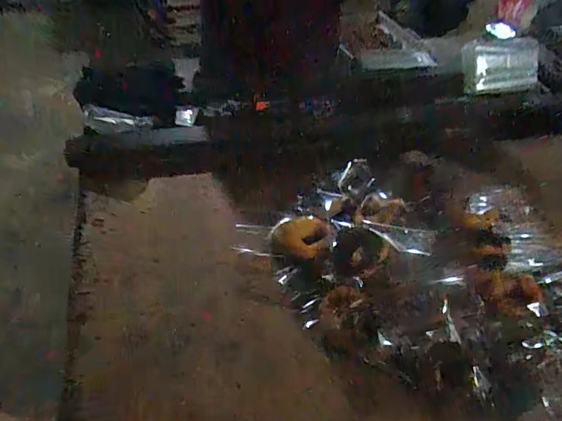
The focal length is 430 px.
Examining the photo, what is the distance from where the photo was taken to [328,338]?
0.635 metres

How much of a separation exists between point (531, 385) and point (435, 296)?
0.180m

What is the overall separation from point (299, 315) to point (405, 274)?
0.175 m

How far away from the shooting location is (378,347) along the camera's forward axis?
61.5 cm

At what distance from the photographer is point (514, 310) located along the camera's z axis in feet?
2.109

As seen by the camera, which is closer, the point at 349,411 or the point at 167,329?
the point at 349,411

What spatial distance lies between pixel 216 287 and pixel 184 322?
0.074 m

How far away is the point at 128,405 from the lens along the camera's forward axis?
596 mm

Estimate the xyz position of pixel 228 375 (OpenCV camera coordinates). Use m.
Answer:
(-0.077, 0.241, 0.617)

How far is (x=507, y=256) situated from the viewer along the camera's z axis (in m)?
0.672

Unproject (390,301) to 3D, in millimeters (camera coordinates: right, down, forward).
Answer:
(163, 137, 629)

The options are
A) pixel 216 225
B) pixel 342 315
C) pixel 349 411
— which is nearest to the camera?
pixel 349 411

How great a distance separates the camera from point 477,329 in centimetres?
61.7

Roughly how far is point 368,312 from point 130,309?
14.40 inches

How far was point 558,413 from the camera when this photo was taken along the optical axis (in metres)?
0.558

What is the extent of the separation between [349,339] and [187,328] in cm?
24.8

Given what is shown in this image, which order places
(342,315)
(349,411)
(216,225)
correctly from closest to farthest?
(349,411) → (342,315) → (216,225)

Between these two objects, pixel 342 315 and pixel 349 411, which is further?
pixel 342 315

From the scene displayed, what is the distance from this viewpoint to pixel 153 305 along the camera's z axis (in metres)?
0.684

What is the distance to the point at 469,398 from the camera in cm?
57.1

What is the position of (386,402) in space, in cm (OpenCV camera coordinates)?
(14.7, 27.1, 58.4)

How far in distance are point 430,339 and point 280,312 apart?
0.752 feet

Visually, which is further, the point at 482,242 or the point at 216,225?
the point at 216,225
